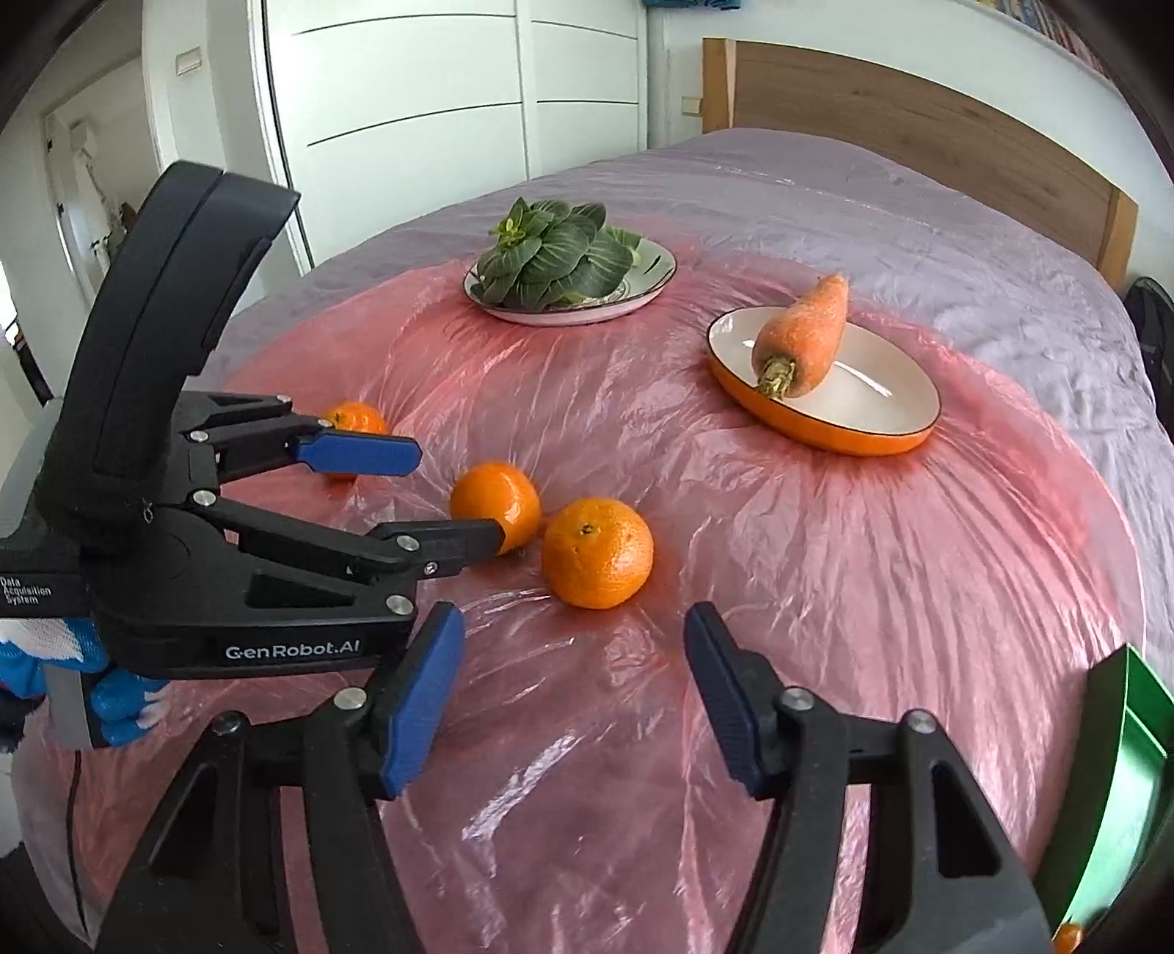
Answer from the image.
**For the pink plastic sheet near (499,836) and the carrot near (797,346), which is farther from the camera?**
carrot

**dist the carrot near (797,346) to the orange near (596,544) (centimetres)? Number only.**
16.9

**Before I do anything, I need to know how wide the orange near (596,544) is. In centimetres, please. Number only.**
4.2

